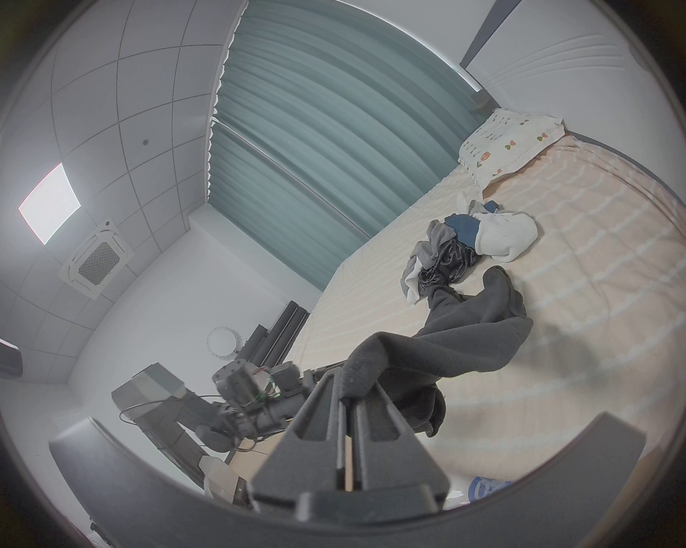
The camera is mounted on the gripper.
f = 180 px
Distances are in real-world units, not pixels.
distance from point 468,123 to point 479,418 is roughly 1.748 m
Between point 180,280 and point 479,418, the one that lies farther from the camera is point 180,280.
In the real scene, point 428,287 and point 251,213 are separated by 2.888 m, point to point.
Between point 487,193 and point 180,280, the distance is 3.888 m.
The depth of point 411,233 is 1.004 m.
In terms of distance to the camera, between point 251,213 and point 428,287 the larger belongs to point 251,213.
Between point 468,123 and point 487,193, the more distant from the lens is point 468,123.
